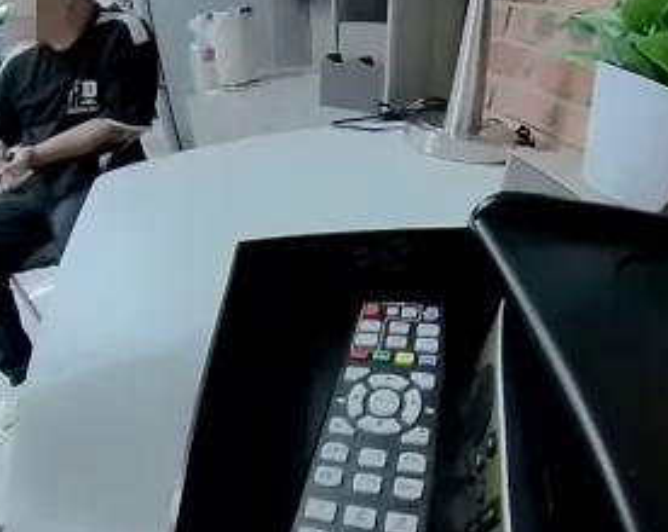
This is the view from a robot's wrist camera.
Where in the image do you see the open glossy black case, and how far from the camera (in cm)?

(223, 392), 12.7 centimeters

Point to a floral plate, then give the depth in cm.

Not in the image.

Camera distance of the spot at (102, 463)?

14.5 centimeters.

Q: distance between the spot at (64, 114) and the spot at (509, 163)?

110.6 centimeters.

